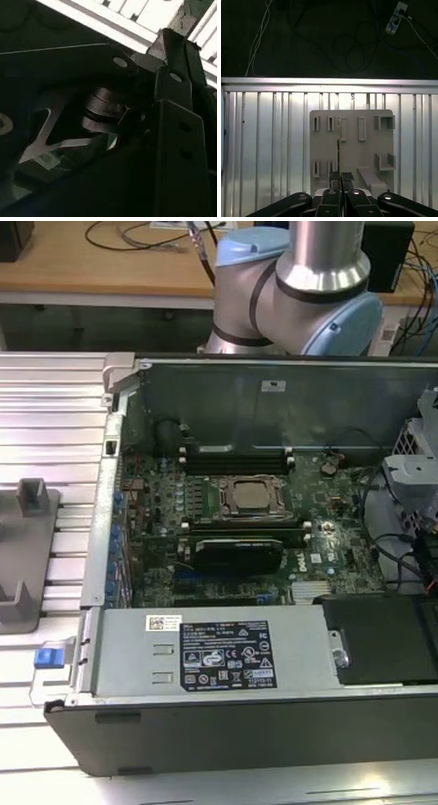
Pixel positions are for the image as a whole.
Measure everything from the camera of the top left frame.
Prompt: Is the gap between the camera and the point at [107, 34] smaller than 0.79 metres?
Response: Yes.

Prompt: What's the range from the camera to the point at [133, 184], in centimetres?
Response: I'd estimate 8.0 centimetres.

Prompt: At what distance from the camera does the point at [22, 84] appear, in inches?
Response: Somewhere near 3.6 inches.

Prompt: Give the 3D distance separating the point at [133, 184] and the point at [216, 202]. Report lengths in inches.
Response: My estimate is 0.9 inches.

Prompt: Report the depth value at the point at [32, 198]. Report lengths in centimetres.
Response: The point at [32, 198] sits about 7.0 centimetres away.

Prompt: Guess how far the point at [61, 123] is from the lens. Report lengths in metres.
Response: I'd say 0.109 metres.

